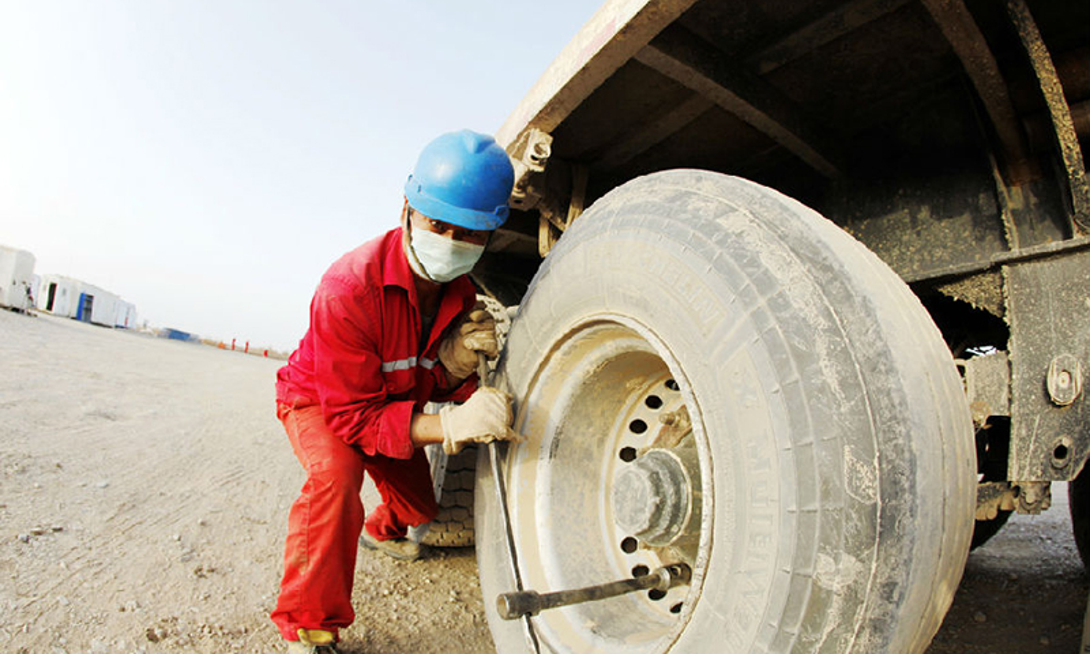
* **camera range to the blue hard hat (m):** 1.80
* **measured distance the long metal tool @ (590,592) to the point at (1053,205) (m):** 1.24
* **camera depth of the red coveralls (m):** 1.84
